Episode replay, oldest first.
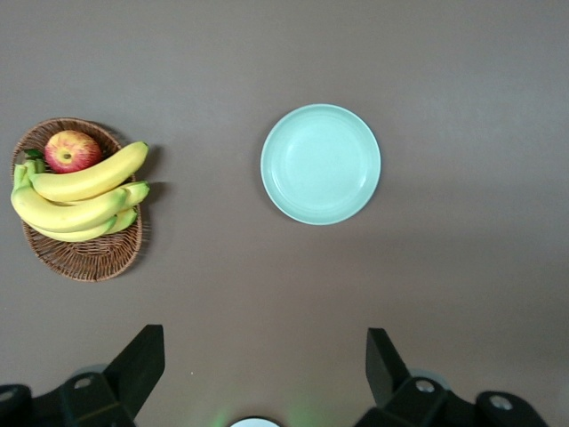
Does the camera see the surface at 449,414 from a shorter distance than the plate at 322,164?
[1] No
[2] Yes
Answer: 2
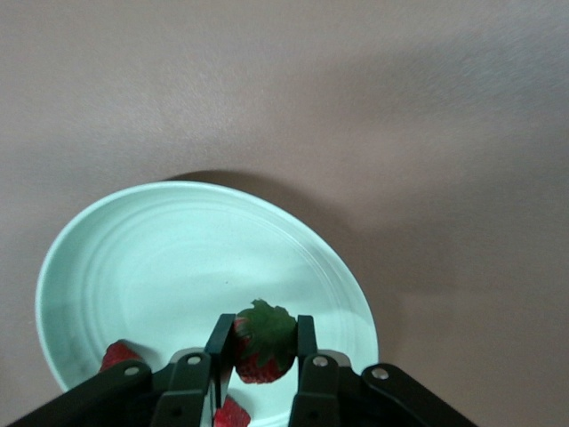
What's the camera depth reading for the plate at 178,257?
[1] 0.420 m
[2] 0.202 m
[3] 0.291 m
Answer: 2
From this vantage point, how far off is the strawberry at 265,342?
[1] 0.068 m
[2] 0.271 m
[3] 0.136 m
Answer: 3
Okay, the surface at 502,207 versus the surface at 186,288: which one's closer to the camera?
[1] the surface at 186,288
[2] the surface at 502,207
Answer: 2
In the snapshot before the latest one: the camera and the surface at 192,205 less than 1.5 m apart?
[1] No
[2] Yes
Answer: 2
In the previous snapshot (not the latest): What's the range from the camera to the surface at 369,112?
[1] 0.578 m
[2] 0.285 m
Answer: 1
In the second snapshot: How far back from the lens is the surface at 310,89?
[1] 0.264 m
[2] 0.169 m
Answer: 2
